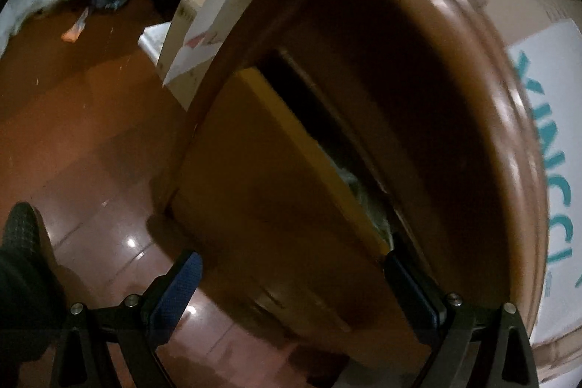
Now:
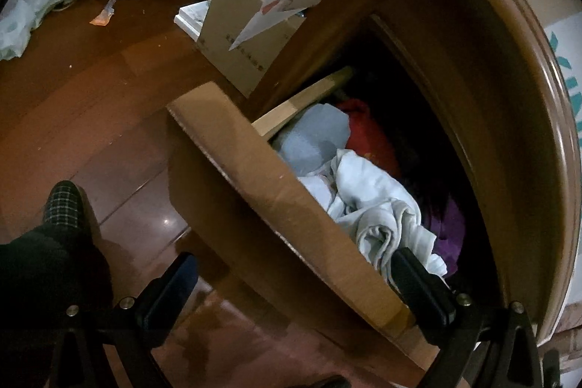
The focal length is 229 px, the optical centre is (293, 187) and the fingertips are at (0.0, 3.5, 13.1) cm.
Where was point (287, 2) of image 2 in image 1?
[212, 35]
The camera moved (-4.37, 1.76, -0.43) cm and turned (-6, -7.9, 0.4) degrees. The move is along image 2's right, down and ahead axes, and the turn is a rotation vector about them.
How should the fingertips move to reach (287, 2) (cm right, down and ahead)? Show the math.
In image 1: (212, 35)
Lens distortion: too large to triangulate
Depth by eye ~ 15.9 cm
Right of the camera ~ -0.6 cm
Down from the camera ~ -16.9 cm
From the fingertips = (right, down, depth) - fingertips = (-0.6, -16.9, 15.9) - (0.0, 3.5, 13.1) = (-0.6, -20.4, 2.8) cm
Would closing now pinch that exact spot? no
